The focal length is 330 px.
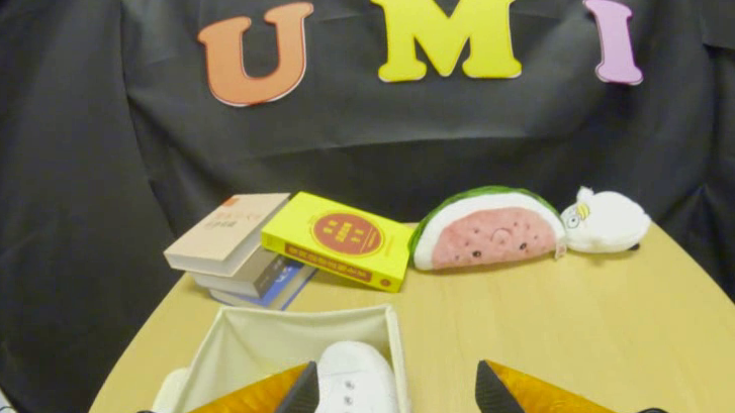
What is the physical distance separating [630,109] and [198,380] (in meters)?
1.14

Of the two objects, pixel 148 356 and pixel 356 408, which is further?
pixel 148 356

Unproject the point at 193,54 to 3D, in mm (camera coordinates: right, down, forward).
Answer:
(-509, -502, 728)

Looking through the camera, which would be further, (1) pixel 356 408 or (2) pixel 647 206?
(2) pixel 647 206

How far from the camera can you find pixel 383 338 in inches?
11.66

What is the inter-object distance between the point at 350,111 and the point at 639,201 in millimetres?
938

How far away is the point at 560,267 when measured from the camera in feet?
1.80

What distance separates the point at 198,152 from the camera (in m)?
0.84

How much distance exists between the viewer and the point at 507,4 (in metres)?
0.61

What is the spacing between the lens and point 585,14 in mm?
568

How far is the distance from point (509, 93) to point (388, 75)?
303 mm

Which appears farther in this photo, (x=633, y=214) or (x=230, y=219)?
(x=230, y=219)

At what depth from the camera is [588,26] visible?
0.58m

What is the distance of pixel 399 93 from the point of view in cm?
75.3

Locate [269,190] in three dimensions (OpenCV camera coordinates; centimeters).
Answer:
(-27.7, -5.4, 89.1)

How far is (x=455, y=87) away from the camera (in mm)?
730

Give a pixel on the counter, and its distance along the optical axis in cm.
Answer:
[618,331], 35.1 cm

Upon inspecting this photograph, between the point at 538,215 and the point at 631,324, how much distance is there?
0.29 metres
